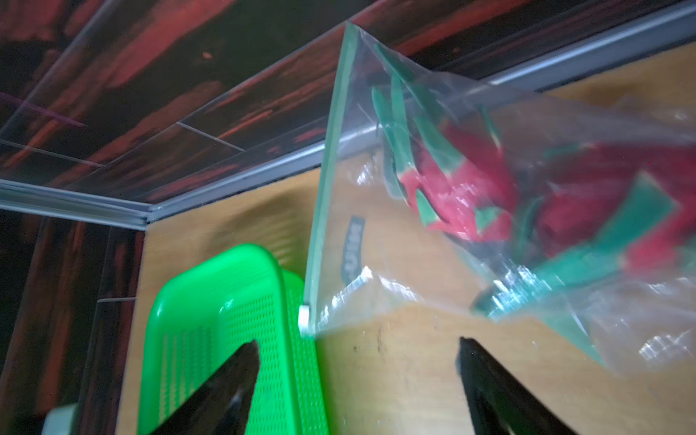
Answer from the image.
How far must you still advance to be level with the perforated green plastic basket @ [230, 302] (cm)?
about 25.6 cm

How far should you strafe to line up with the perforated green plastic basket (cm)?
21.8 cm to the left

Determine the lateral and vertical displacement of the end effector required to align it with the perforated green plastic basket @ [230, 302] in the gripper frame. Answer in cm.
21.8 cm to the left and 23.2 cm down

